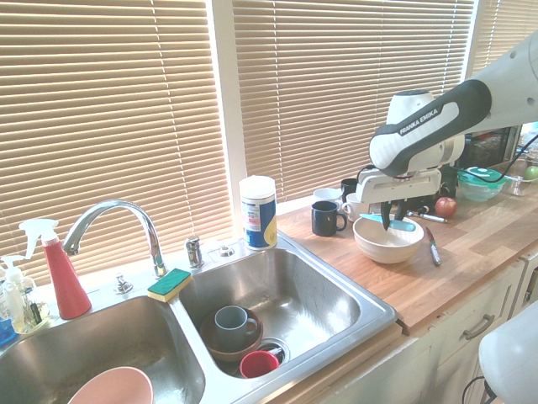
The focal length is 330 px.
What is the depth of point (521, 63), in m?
0.407
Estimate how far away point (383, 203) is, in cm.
81.6
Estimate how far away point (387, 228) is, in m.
0.858
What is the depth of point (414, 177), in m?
0.777
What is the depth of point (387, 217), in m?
0.840
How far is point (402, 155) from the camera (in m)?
0.578
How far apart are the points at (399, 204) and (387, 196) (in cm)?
5.3
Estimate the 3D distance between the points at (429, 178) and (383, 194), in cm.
11.4
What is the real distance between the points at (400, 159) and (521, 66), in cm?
21.4
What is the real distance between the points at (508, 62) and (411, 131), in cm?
15.5
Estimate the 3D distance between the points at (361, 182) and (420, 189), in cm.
15.0
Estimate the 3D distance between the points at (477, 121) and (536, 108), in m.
0.064
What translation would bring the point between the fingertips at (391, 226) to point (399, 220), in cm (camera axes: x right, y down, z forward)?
1.4, -1.7, -2.1
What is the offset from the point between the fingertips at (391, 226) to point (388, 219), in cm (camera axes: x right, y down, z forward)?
-1.7, -2.1, -2.8
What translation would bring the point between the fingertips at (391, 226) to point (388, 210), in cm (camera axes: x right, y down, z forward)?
-2.2, -4.3, -4.2
